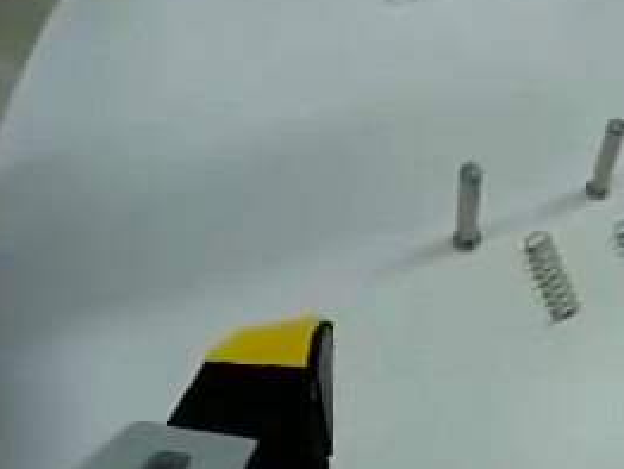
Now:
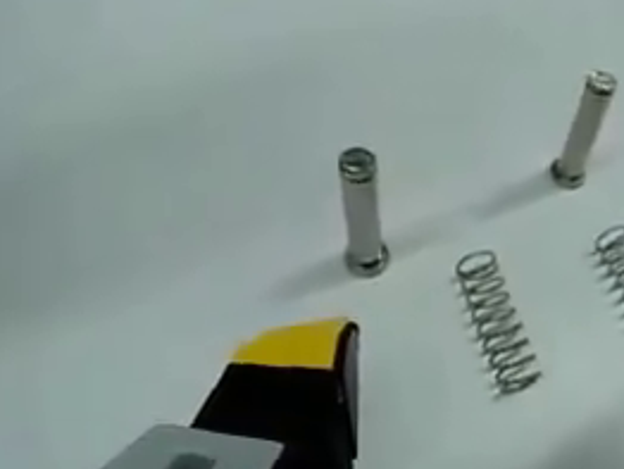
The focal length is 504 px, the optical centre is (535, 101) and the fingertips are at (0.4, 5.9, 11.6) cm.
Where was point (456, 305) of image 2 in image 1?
[523, 268]
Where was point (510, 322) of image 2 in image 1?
[560, 277]
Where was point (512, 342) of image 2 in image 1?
[561, 289]
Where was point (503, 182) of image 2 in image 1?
[554, 193]
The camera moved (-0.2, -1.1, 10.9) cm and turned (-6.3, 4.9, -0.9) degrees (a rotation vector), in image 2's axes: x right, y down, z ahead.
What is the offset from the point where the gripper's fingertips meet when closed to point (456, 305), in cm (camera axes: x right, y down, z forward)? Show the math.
In image 1: (523, 268)
Lens distortion: large, but it has little effect on this depth
Without the rotation = (523, 268) rotated by (6.3, -4.9, 0.9) degrees = (478, 209)
Parallax in y = 209 - 305 = -96 px
Pixels from centre = 209 - 101 = 108 px
Depth = (focal length * move down - pixels from centre * move ahead) / parallax = (504 * (-1.1) - 108 * 10.9) / (-96) = (-554.4 - 1177.2) / (-96) = -1731.6 / (-96) = 18.0 cm
Right of the camera ≈ -3.0 cm
Down from the camera ≈ 7.8 cm
From the fingertips = (right, down, depth) - fingertips = (-3.0, 7.8, 18.0) - (0.4, 5.9, 11.6) = (-3.4, 1.9, 6.4) cm
Between the fingers? no
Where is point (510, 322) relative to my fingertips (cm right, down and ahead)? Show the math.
In image 1: (560, 277)
Lens distortion: large, but it has little effect on this depth
Without the rotation = (560, 277) rotated by (6.3, -4.9, 0.9) degrees = (514, 217)
Parallax in y = 217 - 322 = -105 px
Pixels from centre = 217 - 101 = 116 px
Depth = (focal length * move down - pixels from centre * move ahead) / parallax = (504 * (-1.1) - 116 * 10.9) / (-105) = (-554.4 - 1264.4) / (-105) = -1818.8 / (-105) = 17.3 cm
Right of the camera ≈ -0.9 cm
Down from the camera ≈ 8.1 cm
From the fingertips = (right, down, depth) - fingertips = (-0.9, 8.1, 17.3) - (0.4, 5.9, 11.6) = (-1.3, 2.2, 5.7) cm
Between the fingers? no
